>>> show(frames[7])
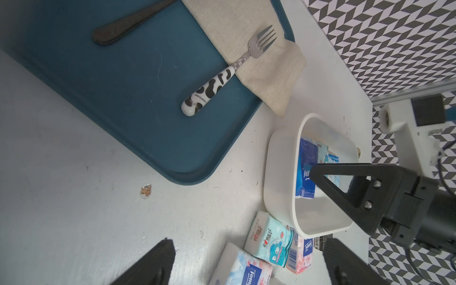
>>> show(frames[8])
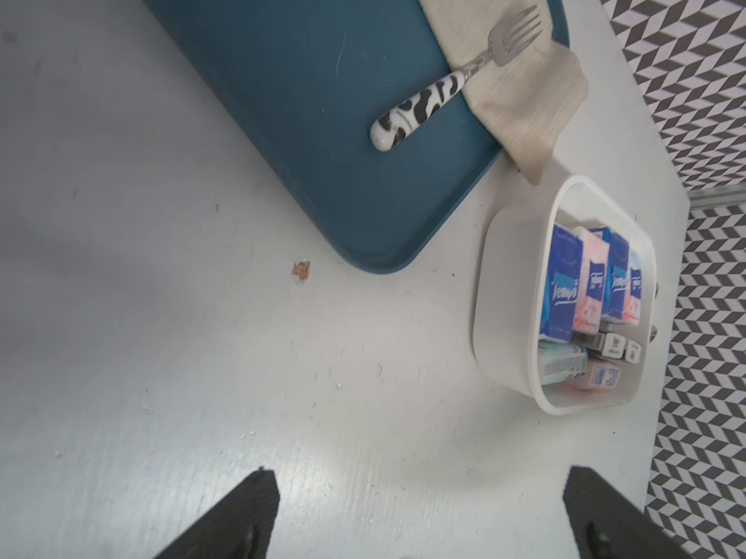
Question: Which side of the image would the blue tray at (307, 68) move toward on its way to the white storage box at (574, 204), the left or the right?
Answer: right

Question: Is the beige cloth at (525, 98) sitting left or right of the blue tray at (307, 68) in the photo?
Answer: right

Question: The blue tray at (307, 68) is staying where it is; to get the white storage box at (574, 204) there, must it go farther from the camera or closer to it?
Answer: closer

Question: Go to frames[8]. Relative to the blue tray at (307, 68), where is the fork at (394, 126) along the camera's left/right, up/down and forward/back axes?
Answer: 0.045m to the right, 0.018m down, 0.021m forward

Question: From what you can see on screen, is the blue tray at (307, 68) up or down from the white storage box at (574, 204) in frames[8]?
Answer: up

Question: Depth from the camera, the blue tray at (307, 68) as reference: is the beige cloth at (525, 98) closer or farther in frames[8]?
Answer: farther

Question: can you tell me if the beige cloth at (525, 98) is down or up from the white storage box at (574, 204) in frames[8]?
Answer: up

